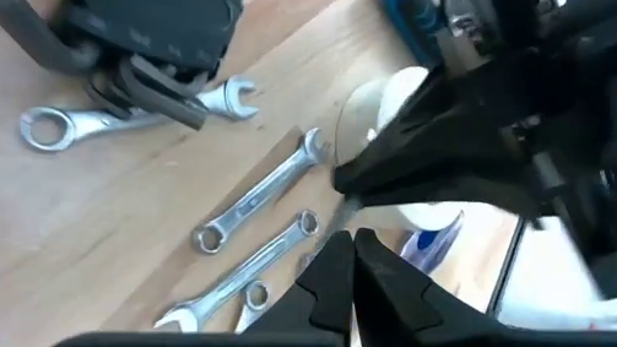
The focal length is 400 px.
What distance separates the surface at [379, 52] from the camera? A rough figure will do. I'd say 314 millimeters.
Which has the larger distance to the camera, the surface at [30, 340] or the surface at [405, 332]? Farther: the surface at [30, 340]
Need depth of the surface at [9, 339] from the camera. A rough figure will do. About 150 millimeters.
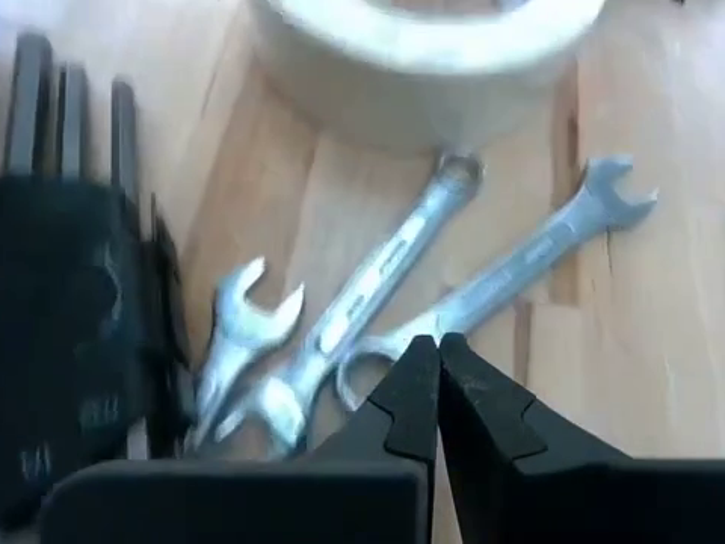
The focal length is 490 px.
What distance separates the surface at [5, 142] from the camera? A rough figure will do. I'd say 139 millimeters.
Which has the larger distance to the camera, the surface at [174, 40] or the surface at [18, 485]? Farther: the surface at [174, 40]
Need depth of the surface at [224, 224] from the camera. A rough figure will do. About 145 millimeters.
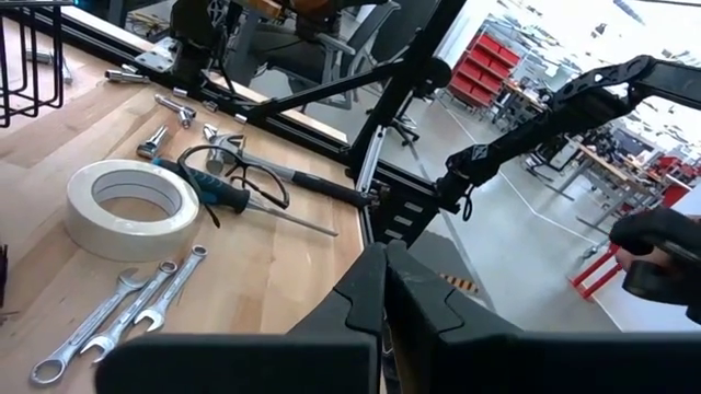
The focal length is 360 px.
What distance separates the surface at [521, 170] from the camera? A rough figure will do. I'd say 5395 millimeters.
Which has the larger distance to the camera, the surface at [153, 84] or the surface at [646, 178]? Farther: the surface at [646, 178]
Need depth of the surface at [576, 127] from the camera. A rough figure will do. About 604 millimeters.
